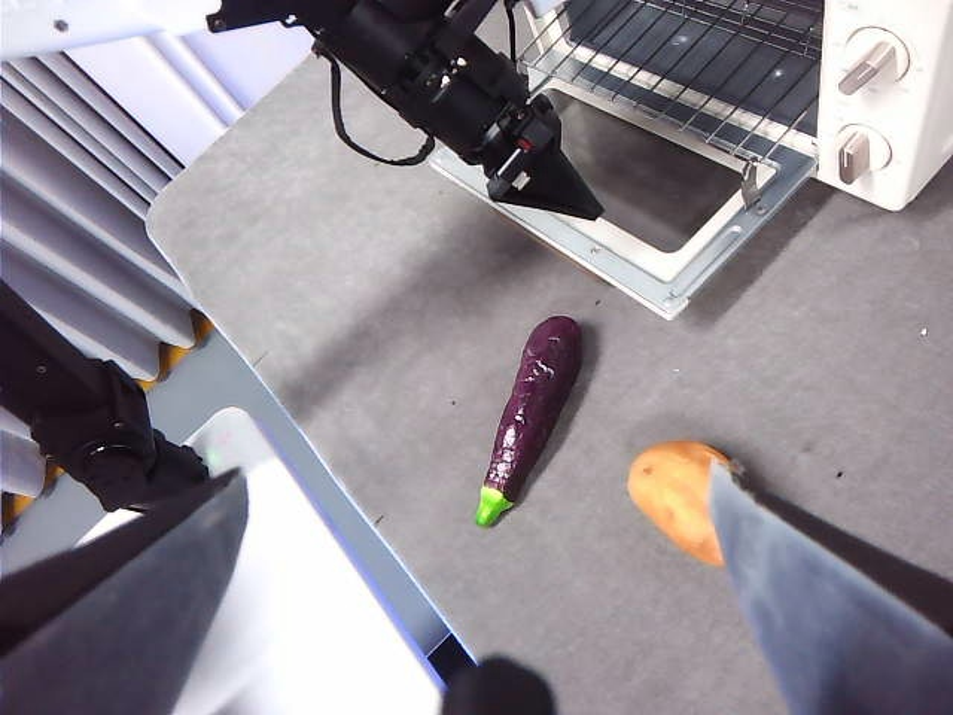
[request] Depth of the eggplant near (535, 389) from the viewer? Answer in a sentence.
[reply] The estimated depth of the eggplant near (535, 389) from the camera is 49.2 cm.
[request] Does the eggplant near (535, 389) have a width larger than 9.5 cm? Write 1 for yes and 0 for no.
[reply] 0
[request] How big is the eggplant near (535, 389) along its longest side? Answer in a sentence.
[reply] A ruler laid along the eggplant near (535, 389) would read about 16.4 cm.
